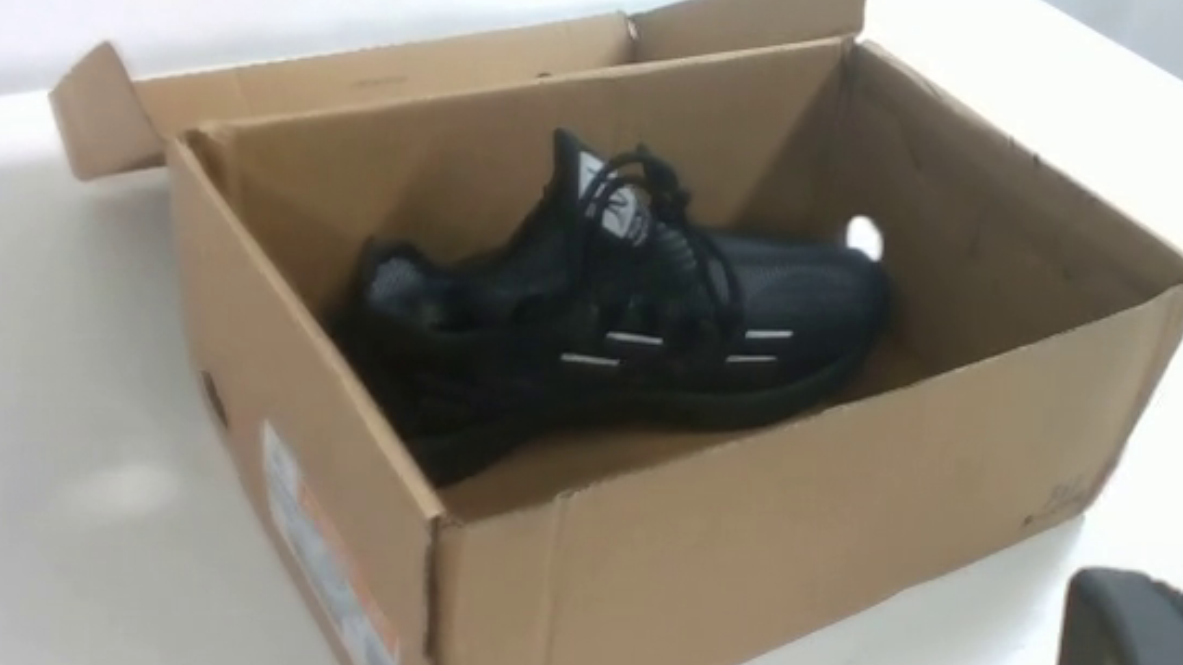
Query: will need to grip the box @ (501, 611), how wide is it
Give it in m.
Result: 0.34 m.
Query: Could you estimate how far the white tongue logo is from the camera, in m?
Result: 0.48 m.
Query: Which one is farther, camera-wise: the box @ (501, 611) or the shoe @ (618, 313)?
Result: The shoe.
